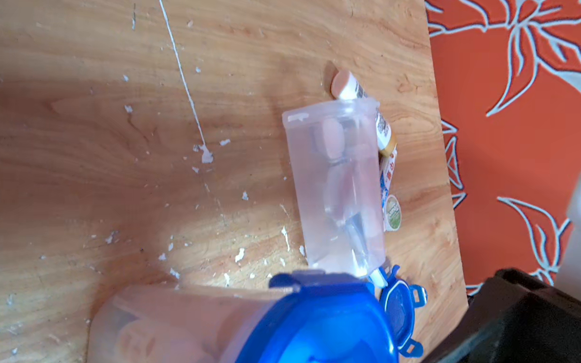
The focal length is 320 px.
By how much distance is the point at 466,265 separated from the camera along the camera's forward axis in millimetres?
714

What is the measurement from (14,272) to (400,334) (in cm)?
40.4

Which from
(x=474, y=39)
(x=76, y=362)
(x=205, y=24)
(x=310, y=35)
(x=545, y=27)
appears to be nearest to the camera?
(x=76, y=362)

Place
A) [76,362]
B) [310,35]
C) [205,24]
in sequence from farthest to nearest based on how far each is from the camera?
[310,35], [205,24], [76,362]

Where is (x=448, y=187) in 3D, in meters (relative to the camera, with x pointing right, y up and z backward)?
(0.313, -0.012, -0.625)

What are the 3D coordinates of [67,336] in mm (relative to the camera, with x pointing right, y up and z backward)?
(-117, -77, -164)

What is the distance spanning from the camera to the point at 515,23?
2.034 feet

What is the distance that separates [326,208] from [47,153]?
20.4 cm

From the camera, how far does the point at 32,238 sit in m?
0.16

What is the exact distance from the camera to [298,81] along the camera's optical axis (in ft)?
1.09

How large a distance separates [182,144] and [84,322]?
0.12m

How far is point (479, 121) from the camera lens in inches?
26.52

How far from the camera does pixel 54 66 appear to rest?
0.18 metres

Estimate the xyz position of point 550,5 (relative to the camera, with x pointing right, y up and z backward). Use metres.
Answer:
(0.465, 0.292, -0.584)

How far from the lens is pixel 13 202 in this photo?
15.8cm

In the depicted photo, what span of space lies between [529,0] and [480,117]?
0.20 meters

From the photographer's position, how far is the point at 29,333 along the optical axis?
0.15m

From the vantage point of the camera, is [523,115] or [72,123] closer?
[72,123]

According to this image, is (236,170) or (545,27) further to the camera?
(545,27)

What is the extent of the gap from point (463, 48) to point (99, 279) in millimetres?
755

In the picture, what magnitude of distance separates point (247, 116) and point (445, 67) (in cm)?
60.1

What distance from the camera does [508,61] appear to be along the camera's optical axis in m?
0.63

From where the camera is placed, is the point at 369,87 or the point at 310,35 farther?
the point at 369,87
